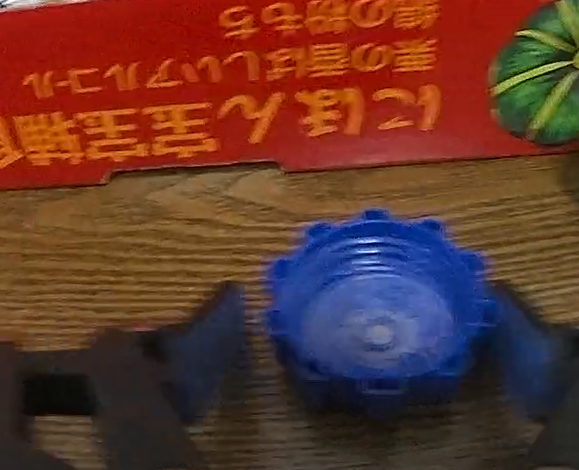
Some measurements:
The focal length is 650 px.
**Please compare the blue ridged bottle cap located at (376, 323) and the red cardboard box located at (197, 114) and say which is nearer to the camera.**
Looks like the blue ridged bottle cap.

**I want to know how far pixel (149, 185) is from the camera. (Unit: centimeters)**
21.1 cm, roughly.

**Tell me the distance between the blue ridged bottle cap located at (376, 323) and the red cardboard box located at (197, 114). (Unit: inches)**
Around 3.3 in.

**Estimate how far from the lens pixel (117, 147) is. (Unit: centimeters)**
That's 20.0 cm.

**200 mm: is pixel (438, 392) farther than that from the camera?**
nope

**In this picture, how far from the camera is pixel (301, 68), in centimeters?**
The camera is 18.0 cm from pixel (301, 68).

